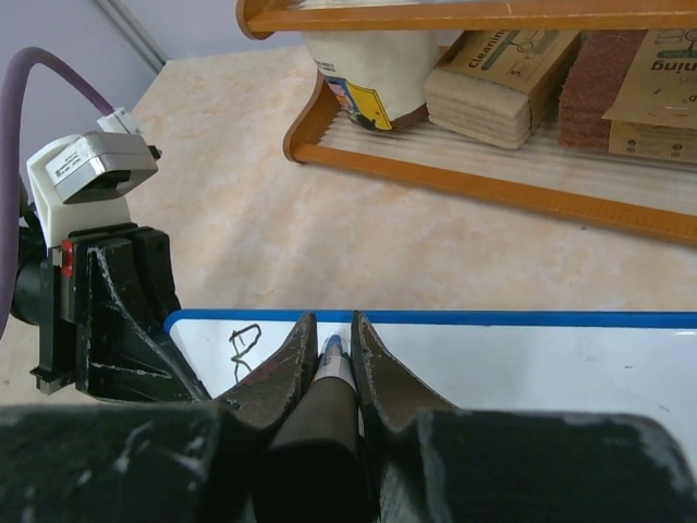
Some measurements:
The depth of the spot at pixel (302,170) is 0.505 m.
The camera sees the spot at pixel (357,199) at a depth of 0.450 m.
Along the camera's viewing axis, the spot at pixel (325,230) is 0.447 m out.
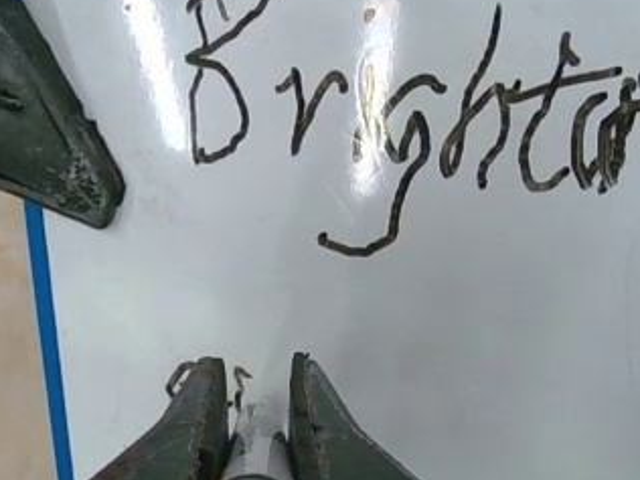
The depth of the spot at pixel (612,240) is 0.170 m.
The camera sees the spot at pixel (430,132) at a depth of 0.176 m.
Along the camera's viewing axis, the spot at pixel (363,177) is 0.183 m out.
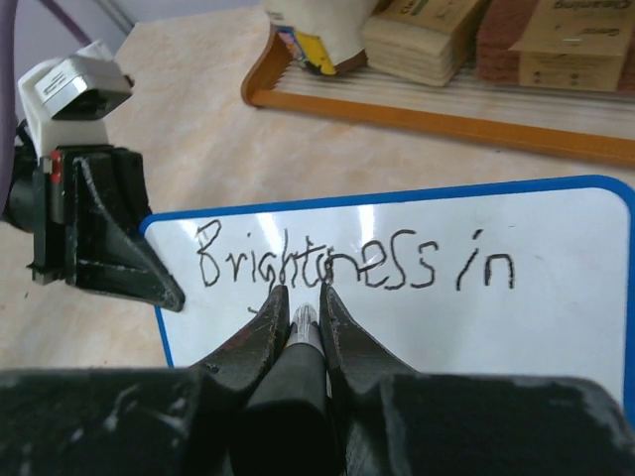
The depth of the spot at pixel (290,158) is 0.463 m.
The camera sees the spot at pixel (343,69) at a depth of 0.454 m.
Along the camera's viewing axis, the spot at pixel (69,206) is 0.259 m out.
